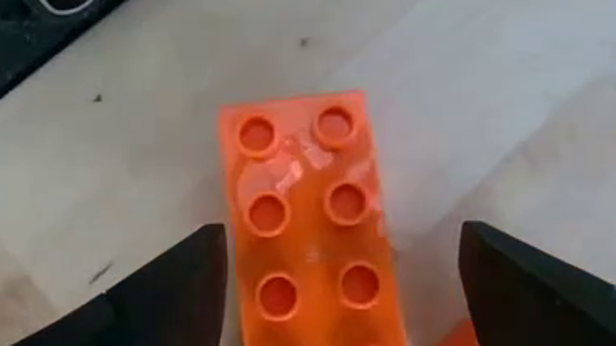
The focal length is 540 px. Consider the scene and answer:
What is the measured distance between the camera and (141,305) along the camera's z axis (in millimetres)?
72

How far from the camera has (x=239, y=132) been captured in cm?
11.0

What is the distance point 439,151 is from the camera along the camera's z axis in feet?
0.437

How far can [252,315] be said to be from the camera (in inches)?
4.17

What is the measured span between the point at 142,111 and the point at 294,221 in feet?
0.169

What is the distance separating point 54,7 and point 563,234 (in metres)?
0.125

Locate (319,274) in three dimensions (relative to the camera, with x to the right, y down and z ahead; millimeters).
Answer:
(2, 20, 107)

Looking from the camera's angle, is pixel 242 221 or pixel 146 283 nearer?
pixel 146 283

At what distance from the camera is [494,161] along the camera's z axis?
13.3cm

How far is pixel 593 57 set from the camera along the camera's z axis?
0.453 ft

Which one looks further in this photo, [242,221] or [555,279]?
[242,221]

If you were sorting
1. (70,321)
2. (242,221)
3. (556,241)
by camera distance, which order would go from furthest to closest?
1. (556,241)
2. (242,221)
3. (70,321)

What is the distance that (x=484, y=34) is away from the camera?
138 millimetres

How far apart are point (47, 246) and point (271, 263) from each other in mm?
58

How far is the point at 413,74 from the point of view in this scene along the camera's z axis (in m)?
0.136

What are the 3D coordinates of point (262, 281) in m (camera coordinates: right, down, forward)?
(-0.009, 0.021, 0.105)

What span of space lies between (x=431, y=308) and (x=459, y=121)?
0.046 meters

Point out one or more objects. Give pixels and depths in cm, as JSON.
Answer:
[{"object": "orange brick", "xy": [309, 251], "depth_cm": 10.8}]
